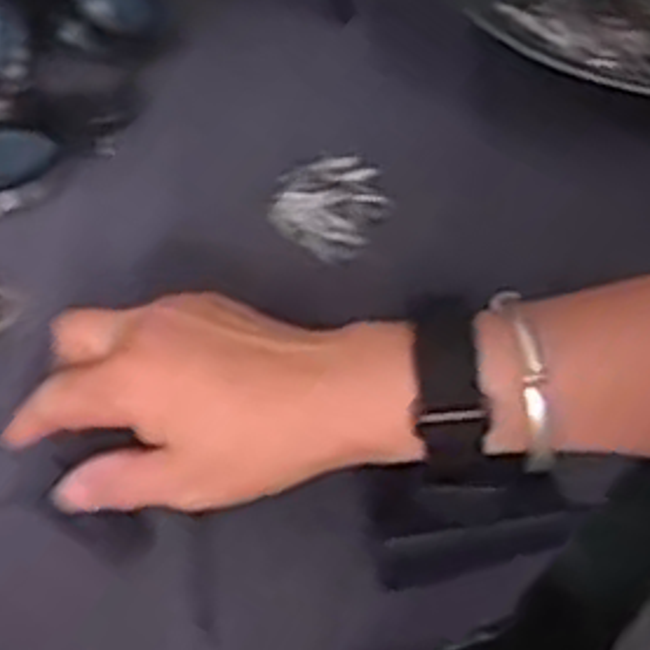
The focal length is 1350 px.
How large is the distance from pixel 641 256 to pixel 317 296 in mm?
192

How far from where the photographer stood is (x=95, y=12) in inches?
27.16

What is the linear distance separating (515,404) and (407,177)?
0.220 metres

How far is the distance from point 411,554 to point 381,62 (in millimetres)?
325

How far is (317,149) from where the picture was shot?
67.1 cm

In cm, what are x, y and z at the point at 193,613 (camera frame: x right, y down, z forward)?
(-4.7, 10.2, 49.0)

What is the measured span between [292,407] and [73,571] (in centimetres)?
10.4

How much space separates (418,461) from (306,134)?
24.7 centimetres

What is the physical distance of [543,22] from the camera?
0.737 m

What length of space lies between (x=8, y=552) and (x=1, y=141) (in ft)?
0.823

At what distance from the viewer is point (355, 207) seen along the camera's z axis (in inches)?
25.34

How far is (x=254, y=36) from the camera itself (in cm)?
71.2

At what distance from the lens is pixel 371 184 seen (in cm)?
65.7

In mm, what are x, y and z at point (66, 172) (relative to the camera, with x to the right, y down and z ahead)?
(-126, -74, 652)

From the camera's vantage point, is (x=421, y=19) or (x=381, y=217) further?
(x=421, y=19)

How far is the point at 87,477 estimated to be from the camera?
0.501m

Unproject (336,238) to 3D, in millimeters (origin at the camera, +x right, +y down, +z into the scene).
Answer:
(5, -41, 632)

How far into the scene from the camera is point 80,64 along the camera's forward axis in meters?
0.690

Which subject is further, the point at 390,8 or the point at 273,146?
the point at 390,8

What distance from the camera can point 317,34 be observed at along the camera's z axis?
0.731 meters
